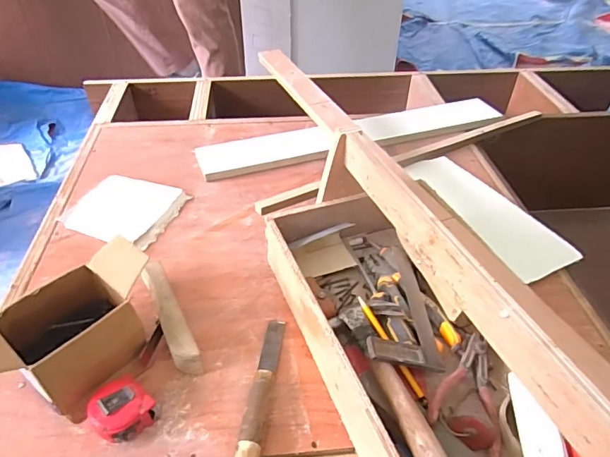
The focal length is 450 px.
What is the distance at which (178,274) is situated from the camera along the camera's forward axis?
691 mm

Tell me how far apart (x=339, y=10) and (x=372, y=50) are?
19.8 cm

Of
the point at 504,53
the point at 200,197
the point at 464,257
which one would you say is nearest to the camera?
the point at 464,257

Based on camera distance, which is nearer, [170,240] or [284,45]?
[170,240]

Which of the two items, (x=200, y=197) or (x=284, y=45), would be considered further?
(x=284, y=45)

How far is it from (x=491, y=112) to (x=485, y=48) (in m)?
1.311

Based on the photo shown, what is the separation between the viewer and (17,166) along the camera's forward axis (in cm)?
140.8

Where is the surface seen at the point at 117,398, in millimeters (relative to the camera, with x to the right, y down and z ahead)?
(-207, 187, 502)

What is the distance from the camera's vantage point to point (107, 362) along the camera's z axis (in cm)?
52.1

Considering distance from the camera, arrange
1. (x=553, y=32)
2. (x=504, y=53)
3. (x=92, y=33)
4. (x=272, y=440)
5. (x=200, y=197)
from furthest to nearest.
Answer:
(x=553, y=32)
(x=504, y=53)
(x=92, y=33)
(x=200, y=197)
(x=272, y=440)

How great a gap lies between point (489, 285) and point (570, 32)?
8.238 ft

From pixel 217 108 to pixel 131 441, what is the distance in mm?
941

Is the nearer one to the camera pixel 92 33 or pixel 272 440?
pixel 272 440

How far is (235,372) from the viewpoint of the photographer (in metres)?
0.575

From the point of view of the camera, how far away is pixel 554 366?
1.185 feet

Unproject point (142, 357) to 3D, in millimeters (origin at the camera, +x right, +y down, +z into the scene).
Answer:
(-199, 157, 555)

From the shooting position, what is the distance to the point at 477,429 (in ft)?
1.572

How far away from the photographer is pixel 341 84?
1.345m

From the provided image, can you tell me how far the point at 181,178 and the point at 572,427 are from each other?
2.381ft

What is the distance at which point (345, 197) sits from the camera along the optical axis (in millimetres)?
694

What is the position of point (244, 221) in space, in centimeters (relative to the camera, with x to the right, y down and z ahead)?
(-10.4, -1.3, 78.5)

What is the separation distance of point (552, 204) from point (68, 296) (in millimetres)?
1426

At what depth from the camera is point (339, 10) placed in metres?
1.685
